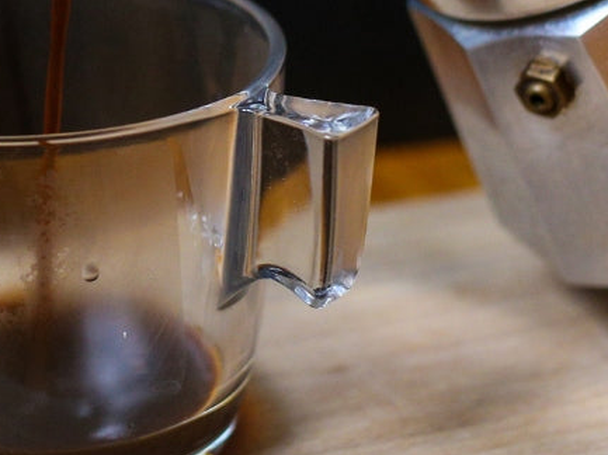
**Need depth of the glass cup handle at (308, 194) from the camera. Roughly is fine.**
17 in

**If I'm looking through this camera, how far away is the glass cup? Roughly is fine.**
17 in

**Compared to 1.5 in, is the glass cup handle at (308, 194) wider? (yes/no)**
No

